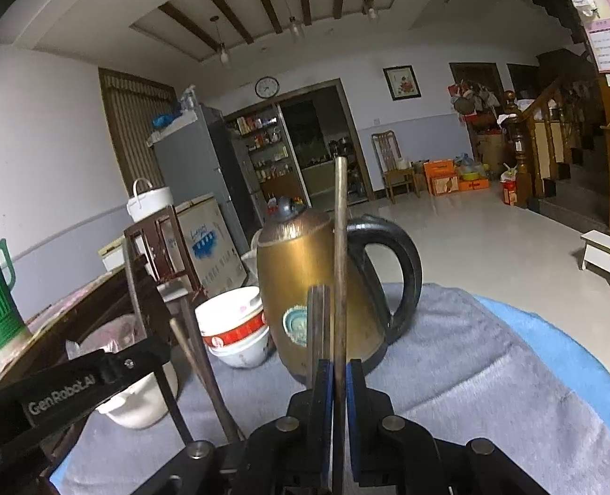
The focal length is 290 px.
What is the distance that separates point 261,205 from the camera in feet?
12.584

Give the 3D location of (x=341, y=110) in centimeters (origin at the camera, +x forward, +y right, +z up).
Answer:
(430.9, 52.6, 225.2)

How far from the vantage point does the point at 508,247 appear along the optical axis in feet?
5.713

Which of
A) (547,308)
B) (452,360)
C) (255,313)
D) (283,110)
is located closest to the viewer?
(452,360)

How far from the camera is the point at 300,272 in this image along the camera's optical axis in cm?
31.6

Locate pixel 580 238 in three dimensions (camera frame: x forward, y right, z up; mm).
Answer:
(1465, 2081, 182)

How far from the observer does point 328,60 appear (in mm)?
3813

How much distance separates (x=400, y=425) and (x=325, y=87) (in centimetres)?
471.3

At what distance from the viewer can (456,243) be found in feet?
6.840

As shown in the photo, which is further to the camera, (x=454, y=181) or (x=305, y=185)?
(x=305, y=185)

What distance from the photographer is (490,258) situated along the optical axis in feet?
5.532

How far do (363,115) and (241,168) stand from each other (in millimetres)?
2106

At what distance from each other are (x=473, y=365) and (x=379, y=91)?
458.5 cm

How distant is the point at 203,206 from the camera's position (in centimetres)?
222.3

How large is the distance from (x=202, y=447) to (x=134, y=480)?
391 mm

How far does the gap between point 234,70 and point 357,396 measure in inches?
193.14

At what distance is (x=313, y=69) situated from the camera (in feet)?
12.755

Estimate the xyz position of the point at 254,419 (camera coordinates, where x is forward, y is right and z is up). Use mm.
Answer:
(326, -72, -220)

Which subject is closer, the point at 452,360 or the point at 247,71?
the point at 452,360

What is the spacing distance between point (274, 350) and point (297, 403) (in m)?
0.400

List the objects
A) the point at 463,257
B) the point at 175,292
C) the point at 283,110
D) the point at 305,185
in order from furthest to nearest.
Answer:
the point at 305,185 → the point at 283,110 → the point at 463,257 → the point at 175,292

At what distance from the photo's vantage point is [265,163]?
4.480 metres

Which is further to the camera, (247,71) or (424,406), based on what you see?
(247,71)
